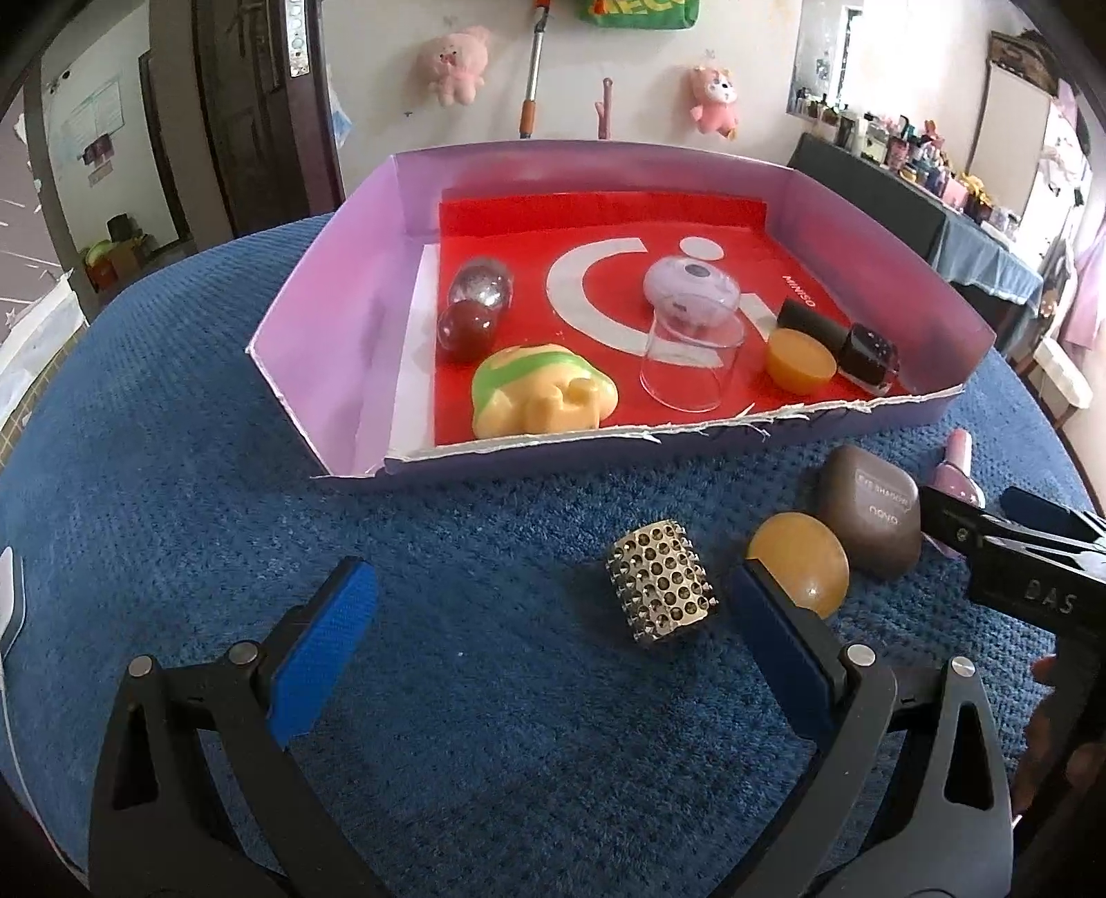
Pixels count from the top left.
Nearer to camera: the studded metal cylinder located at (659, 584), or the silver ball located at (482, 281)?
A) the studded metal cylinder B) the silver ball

A) the studded metal cylinder

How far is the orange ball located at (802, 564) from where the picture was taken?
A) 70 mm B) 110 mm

B) 110 mm

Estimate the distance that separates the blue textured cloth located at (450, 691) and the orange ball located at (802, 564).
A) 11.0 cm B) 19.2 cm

A) 11.0 cm

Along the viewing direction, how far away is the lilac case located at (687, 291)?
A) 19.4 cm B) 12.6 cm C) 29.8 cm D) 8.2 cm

A) 19.4 cm

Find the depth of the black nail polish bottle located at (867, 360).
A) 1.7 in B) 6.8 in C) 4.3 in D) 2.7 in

B) 6.8 in

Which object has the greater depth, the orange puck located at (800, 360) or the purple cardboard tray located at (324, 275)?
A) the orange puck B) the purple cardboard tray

A) the orange puck

